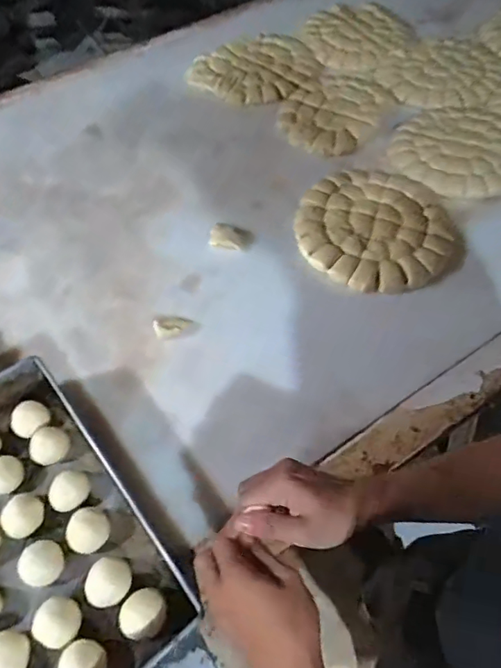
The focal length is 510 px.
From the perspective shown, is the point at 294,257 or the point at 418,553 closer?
the point at 418,553

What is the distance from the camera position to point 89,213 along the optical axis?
1.000 m

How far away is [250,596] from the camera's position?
415 mm

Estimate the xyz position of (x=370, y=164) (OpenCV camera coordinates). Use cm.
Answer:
(23.4, -33.2, 100.7)

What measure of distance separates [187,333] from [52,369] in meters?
0.205

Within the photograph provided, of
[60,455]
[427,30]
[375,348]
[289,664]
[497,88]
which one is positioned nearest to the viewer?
[289,664]

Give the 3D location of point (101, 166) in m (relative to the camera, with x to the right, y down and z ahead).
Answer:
(-0.298, -0.335, 1.029)

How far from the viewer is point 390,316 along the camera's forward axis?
2.721 ft

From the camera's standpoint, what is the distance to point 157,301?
2.767 ft

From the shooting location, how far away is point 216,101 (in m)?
1.185

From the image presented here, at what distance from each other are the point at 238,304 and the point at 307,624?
511 mm

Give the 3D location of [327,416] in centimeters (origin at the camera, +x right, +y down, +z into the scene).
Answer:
(10.8, 11.5, 71.7)

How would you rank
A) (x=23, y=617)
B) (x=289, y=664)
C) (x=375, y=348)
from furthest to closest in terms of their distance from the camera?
(x=375, y=348), (x=23, y=617), (x=289, y=664)

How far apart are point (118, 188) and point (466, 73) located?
0.814m

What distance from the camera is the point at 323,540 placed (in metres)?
0.466

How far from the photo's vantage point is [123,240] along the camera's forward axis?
3.117 feet

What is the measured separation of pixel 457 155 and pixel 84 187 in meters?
0.739

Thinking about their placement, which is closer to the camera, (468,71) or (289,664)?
(289,664)

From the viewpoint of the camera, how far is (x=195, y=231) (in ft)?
3.219

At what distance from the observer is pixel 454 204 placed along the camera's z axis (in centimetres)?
94.5

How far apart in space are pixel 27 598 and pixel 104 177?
0.758 metres

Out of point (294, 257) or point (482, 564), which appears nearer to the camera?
point (482, 564)

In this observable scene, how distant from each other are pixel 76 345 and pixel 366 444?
0.458 m
